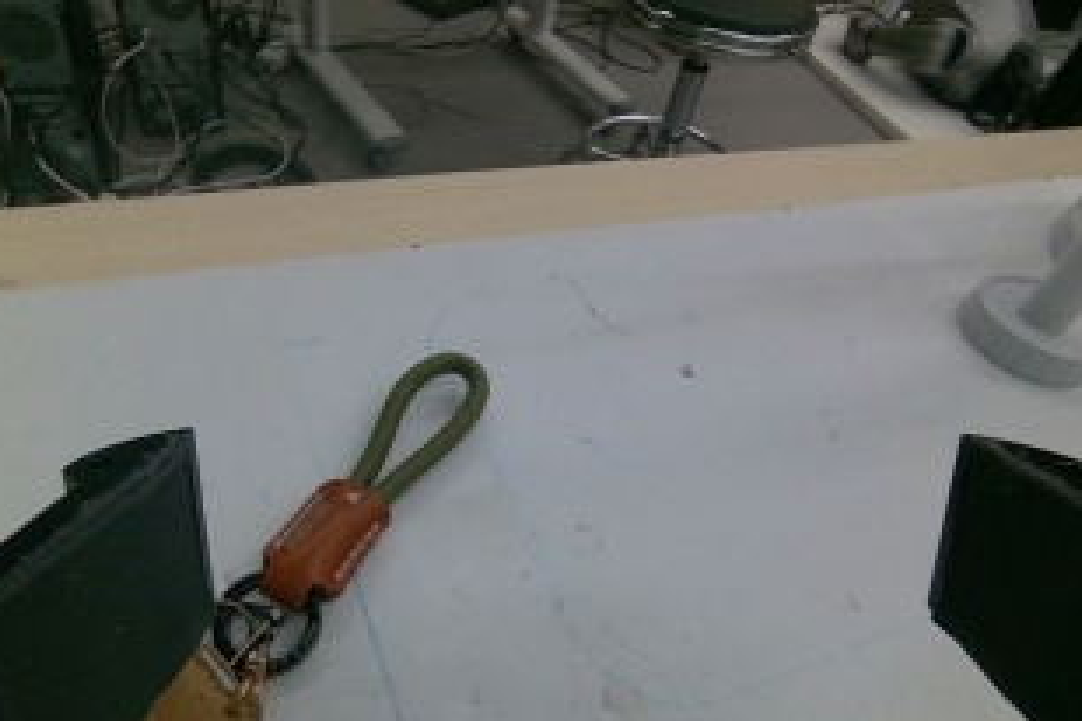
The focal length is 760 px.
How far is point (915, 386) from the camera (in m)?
0.308
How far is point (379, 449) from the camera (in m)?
0.234
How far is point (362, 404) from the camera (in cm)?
25.6
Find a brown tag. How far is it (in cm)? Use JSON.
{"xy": [316, 551], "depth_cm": 20.3}
